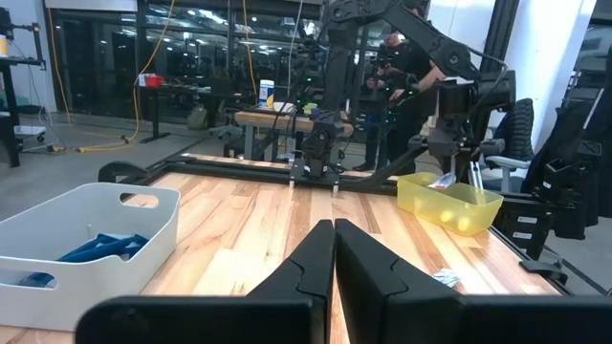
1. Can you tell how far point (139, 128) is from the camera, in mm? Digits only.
4169
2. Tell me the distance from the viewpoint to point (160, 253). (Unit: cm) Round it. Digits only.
39
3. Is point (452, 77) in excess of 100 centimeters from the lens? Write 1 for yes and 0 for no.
0
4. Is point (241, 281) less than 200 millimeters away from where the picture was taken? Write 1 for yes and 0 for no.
0
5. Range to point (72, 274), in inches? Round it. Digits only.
11
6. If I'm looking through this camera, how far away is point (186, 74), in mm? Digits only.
4008
